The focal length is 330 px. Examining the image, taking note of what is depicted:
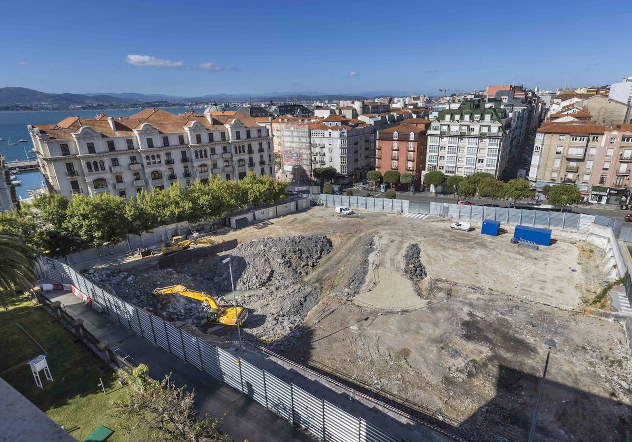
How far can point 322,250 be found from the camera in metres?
51.9

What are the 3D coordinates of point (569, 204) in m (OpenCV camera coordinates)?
(48.52, -3.18, 63.03)

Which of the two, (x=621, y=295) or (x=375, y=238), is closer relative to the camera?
(x=621, y=295)

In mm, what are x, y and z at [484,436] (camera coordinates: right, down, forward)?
(10245, 13090, 19953)

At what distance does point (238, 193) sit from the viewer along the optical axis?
200ft

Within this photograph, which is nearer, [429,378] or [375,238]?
[429,378]

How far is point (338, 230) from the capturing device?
5762cm

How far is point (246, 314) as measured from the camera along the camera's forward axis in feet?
108

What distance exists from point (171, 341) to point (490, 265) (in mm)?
38539

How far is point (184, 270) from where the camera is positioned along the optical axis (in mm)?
46156

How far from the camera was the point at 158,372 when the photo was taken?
21.7m

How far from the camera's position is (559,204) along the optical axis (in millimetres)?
63750

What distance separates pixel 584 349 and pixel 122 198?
57289 mm

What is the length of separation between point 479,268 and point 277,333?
27326 mm

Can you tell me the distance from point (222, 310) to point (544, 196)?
7517 centimetres

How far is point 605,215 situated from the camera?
63.5 m

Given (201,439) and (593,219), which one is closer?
(201,439)

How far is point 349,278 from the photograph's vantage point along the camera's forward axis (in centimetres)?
4247

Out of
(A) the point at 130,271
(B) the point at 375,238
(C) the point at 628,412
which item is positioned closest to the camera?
(C) the point at 628,412

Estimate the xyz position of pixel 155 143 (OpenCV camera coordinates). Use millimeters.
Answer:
(-30366, -14709, 62250)

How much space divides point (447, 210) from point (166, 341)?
53.1m

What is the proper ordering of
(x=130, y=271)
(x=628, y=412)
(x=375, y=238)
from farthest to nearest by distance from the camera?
(x=375, y=238), (x=130, y=271), (x=628, y=412)

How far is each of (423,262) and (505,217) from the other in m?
20.9
